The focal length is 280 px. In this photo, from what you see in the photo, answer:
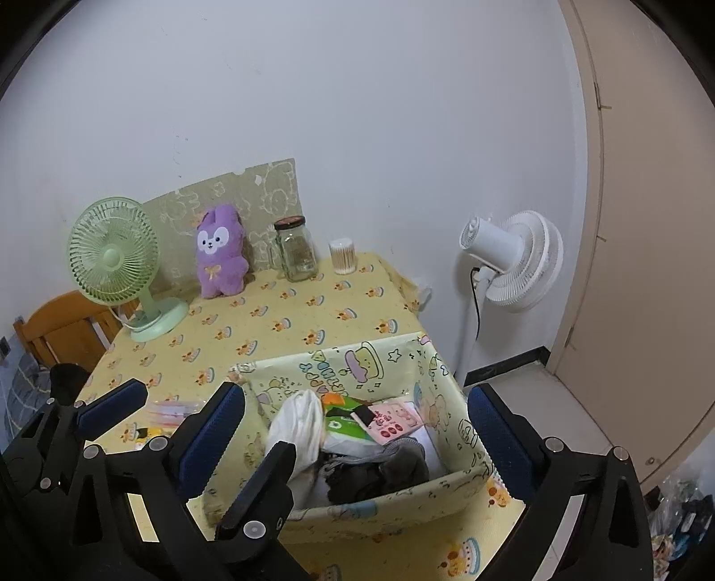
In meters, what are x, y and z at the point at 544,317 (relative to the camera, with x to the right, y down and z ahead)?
(0.866, 0.045, 1.055)

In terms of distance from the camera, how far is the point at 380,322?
452 millimetres

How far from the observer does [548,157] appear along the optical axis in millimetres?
665

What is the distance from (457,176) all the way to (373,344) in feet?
2.101

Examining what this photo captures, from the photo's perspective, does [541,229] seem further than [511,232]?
No

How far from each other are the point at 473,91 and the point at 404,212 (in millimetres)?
435

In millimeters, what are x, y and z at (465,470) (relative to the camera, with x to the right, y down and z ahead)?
(68, 101, 140)

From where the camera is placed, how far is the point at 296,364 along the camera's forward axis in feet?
0.820

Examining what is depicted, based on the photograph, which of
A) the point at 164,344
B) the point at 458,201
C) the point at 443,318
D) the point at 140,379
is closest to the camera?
the point at 140,379

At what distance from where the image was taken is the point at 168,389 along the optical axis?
355 millimetres

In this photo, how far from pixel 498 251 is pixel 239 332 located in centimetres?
60.8

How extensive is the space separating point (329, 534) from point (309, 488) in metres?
0.060

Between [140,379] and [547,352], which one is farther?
[547,352]

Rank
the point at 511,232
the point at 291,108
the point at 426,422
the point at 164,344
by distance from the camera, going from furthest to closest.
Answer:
the point at 511,232 → the point at 291,108 → the point at 164,344 → the point at 426,422

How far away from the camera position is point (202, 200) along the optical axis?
589 mm

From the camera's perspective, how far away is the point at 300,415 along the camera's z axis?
0.714ft

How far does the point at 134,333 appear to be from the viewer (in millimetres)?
491

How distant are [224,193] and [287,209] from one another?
6.76 inches

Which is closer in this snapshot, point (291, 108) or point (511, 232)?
point (291, 108)

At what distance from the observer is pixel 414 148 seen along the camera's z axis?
621 mm

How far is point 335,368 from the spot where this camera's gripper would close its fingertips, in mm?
134

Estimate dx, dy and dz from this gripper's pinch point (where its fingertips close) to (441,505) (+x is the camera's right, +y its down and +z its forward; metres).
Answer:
(0.058, 0.100, 0.019)

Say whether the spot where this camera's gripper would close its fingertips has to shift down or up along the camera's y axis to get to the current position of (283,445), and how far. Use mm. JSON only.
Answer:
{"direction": "down", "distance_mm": 19}

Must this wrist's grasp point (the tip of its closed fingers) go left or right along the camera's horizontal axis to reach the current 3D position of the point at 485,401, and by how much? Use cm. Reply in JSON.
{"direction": "right", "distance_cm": 4.9}

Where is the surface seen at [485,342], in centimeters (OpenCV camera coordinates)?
(53.9, 14.4, 105.1)

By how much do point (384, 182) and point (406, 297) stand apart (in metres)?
0.321

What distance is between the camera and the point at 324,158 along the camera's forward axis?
602 mm
